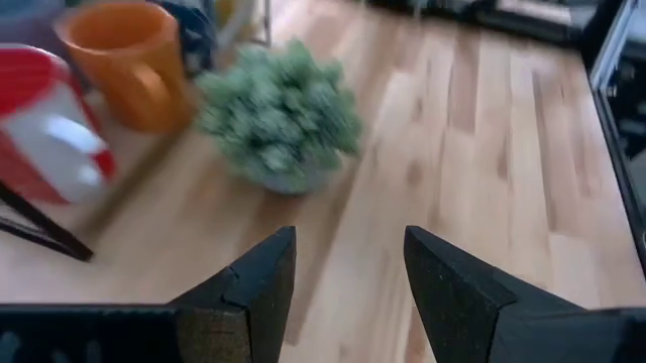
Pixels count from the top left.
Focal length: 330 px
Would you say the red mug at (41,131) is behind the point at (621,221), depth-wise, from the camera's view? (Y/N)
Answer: N.
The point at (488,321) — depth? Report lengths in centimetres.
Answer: 6.4 cm.
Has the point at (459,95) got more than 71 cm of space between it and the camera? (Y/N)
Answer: N.
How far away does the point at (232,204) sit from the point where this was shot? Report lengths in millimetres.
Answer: 344 mm.
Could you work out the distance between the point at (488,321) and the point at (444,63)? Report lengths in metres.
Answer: 0.560 m.
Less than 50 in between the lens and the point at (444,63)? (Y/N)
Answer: Y.
